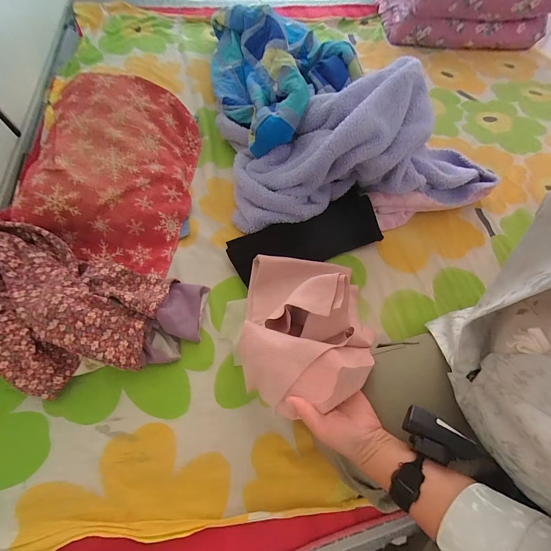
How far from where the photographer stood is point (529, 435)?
21.5 cm

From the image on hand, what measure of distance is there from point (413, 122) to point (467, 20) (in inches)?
37.51

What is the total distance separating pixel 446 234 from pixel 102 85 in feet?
3.201

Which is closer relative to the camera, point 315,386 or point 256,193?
point 315,386

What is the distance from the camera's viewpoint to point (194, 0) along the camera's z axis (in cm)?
113.2

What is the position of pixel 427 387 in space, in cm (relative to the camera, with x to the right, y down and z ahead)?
(21.5, 15.8, 39.8)

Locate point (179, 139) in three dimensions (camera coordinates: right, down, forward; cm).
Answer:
(-25.8, -36.6, 75.6)

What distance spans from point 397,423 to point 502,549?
0.138m

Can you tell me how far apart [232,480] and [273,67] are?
841mm

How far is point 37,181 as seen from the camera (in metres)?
0.585

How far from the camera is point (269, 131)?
591 mm

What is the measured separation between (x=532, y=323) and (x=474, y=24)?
149.1cm

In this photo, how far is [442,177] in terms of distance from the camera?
66.9cm

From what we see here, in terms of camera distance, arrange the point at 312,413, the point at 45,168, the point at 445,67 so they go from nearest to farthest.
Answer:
1. the point at 312,413
2. the point at 45,168
3. the point at 445,67

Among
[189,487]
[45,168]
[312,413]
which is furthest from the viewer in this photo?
[45,168]

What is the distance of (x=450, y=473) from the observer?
0.963ft

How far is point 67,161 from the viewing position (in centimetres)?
61.7

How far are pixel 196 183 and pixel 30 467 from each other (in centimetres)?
61.6

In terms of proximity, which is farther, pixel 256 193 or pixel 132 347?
pixel 256 193

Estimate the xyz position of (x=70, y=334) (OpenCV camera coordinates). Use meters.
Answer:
(-0.325, 0.093, 0.447)

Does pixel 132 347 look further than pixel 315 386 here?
Yes

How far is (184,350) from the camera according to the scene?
0.523 m

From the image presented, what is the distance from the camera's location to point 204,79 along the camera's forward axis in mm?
963
